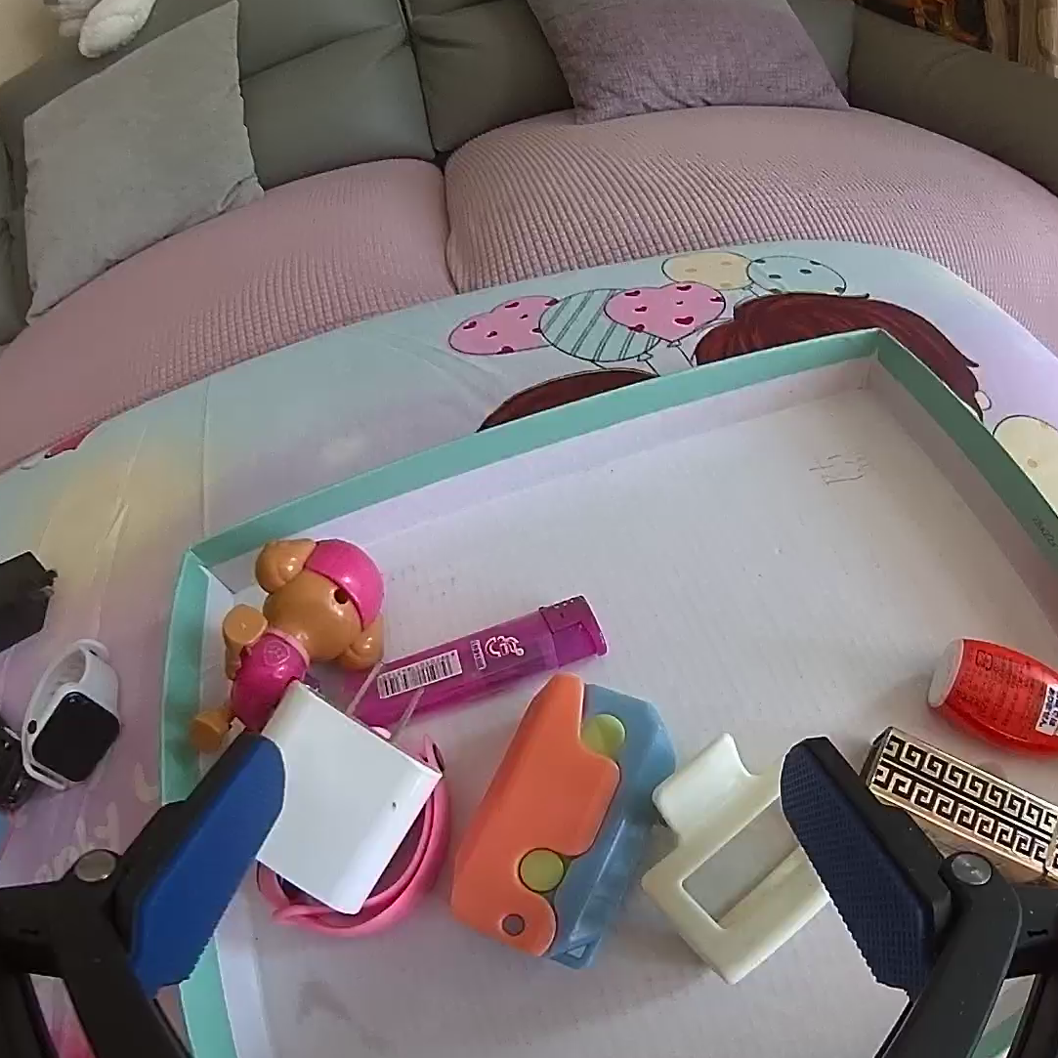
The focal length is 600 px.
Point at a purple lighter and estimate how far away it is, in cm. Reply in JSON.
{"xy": [563, 634], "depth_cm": 17.3}
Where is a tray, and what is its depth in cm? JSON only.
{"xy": [780, 529], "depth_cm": 19.3}
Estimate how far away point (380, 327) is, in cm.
33.2
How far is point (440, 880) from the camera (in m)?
0.148
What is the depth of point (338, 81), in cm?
63.5
